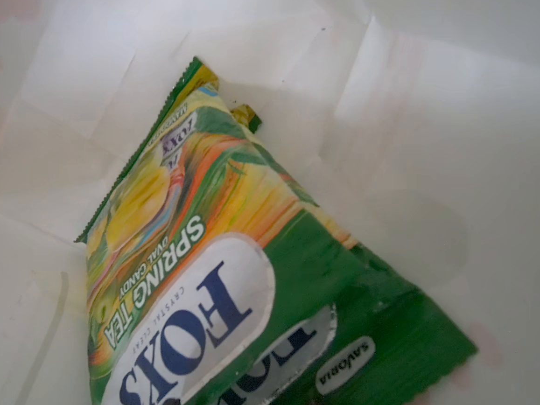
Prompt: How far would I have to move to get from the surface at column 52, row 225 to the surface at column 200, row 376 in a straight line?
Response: About 15.6 cm

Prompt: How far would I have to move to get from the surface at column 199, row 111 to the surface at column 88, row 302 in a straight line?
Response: About 10.8 cm

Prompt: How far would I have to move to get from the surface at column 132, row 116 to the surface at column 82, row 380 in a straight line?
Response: About 13.6 cm

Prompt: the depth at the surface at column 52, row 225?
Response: About 19.1 cm

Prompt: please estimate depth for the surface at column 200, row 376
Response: About 9.7 cm

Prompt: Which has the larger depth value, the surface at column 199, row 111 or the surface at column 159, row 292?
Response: The surface at column 199, row 111

